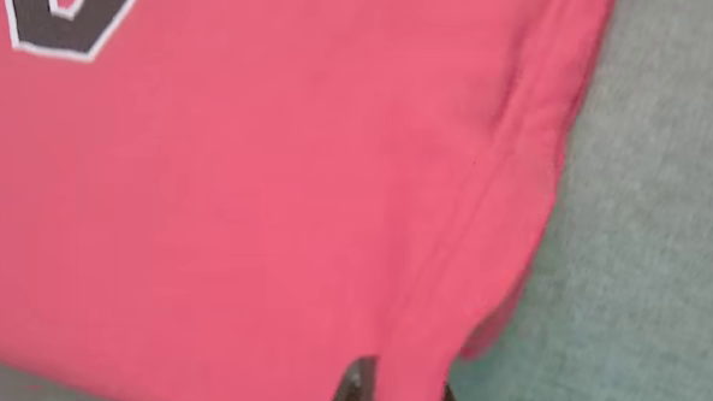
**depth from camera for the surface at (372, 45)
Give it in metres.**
0.182

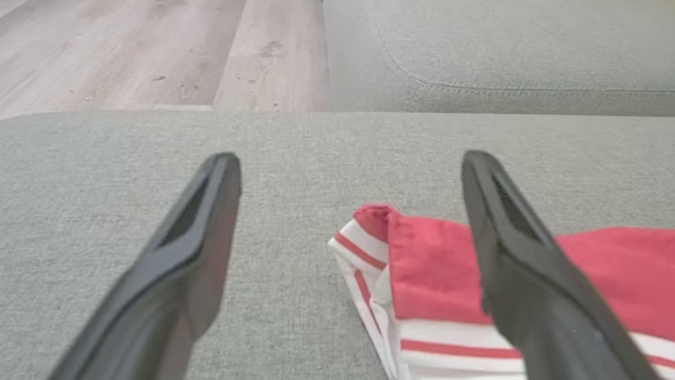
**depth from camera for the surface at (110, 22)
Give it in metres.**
1.681

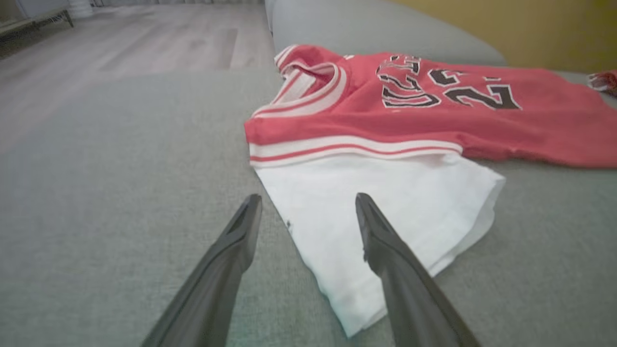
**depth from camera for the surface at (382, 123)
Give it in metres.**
0.187

